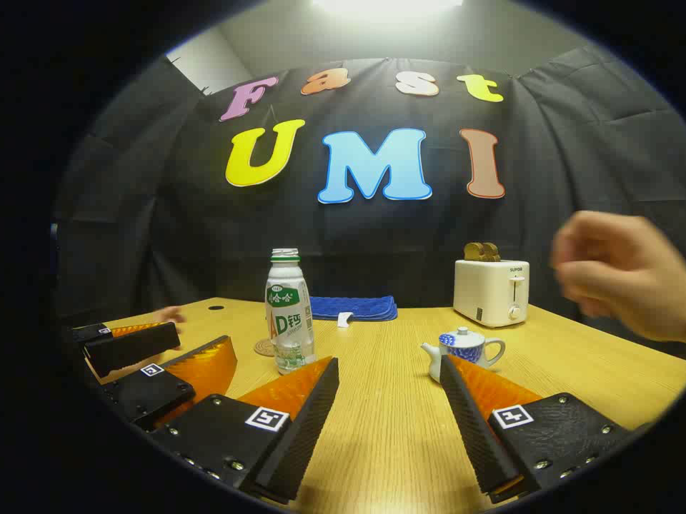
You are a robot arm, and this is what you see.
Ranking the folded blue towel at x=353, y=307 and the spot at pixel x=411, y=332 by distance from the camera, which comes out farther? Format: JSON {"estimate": "folded blue towel at x=353, y=307"}
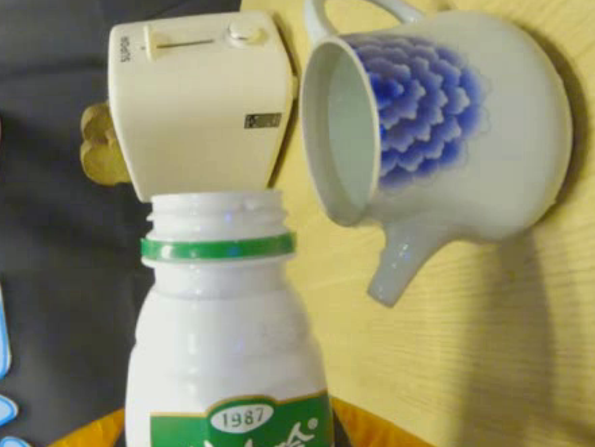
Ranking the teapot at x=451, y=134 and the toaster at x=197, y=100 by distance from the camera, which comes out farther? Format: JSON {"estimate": "toaster"}
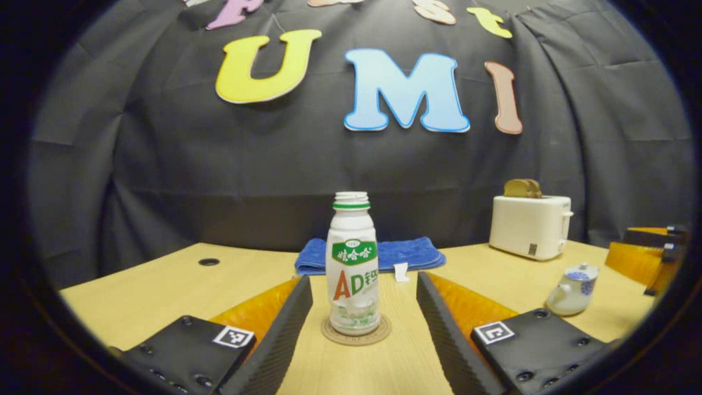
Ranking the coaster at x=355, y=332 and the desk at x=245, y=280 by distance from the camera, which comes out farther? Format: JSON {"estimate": "desk"}
